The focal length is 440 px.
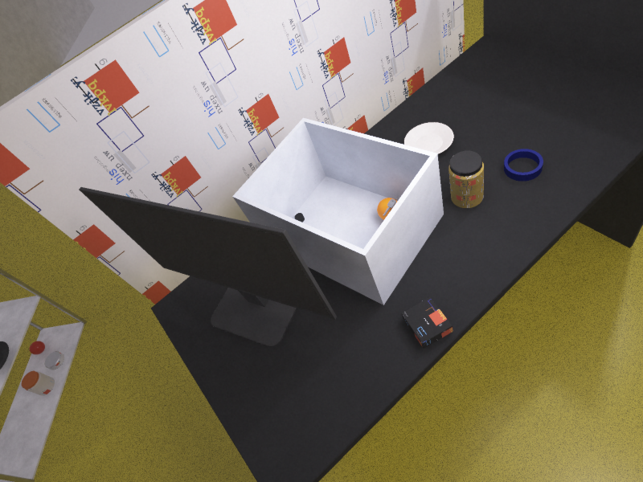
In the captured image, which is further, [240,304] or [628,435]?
[628,435]

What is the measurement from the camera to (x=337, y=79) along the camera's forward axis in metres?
1.378

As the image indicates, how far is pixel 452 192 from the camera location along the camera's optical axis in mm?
1123

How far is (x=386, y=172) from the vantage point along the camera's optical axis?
1.136 meters

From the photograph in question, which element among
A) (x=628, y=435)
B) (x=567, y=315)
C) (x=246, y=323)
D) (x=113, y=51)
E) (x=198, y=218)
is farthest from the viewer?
(x=567, y=315)

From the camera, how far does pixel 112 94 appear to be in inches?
39.22

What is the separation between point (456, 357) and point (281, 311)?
0.843m

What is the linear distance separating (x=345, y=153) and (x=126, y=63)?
56.3cm

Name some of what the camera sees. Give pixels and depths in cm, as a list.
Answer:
- plate [430, 137]: 131.6 cm
- box [427, 322]: 96.1 cm
- jar [466, 179]: 104.6 cm

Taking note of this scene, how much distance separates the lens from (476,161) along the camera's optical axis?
41.04 inches

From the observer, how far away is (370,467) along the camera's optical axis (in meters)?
1.506

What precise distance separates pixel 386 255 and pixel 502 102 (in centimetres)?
70.4

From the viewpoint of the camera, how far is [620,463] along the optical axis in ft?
4.332

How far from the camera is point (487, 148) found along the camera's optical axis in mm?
1235

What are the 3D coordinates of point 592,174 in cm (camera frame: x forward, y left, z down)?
(109.0, -67.4, -16.5)

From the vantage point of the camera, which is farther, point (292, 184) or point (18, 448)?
point (18, 448)

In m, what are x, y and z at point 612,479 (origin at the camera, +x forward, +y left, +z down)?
(1.304, -0.864, 0.711)

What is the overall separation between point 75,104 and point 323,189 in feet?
2.193
